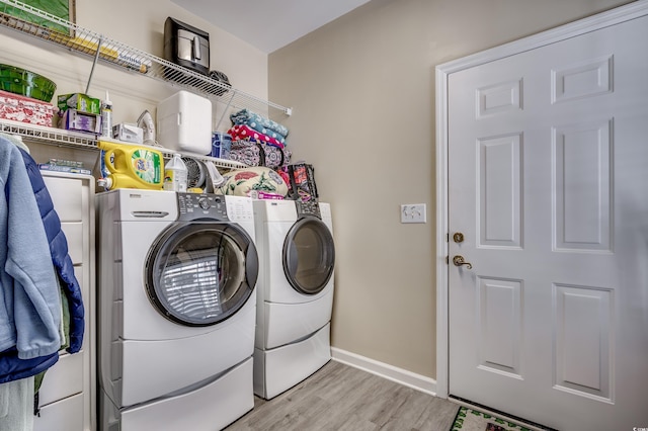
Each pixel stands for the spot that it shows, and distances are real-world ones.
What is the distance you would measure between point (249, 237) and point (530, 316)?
1.57 meters

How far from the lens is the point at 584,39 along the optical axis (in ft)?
4.87

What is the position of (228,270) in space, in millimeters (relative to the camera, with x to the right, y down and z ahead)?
(-518, 299, 1642)

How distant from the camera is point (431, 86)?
192cm

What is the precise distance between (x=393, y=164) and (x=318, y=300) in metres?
1.08

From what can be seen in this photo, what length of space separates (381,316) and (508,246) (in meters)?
0.94

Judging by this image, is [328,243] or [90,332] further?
[328,243]

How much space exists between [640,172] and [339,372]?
79.5 inches

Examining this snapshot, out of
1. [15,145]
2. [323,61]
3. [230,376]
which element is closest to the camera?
[15,145]

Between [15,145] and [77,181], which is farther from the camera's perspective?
[77,181]

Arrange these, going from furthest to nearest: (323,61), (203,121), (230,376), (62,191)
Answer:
(323,61)
(203,121)
(230,376)
(62,191)

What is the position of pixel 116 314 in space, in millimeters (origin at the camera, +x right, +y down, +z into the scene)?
(-885, 422, 1295)

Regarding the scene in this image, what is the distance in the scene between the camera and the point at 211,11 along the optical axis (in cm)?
230

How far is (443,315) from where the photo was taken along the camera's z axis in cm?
185

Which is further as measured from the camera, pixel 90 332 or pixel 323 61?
pixel 323 61

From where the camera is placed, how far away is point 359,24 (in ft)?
7.40

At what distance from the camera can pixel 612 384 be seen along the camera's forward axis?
55.9 inches

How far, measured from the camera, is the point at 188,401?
56.9 inches

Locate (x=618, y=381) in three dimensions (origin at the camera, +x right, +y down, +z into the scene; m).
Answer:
(1.36, 0.77, 1.41)

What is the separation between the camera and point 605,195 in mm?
1434

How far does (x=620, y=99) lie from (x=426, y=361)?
1.71 m

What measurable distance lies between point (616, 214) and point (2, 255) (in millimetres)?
2368

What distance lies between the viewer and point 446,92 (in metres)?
1.86
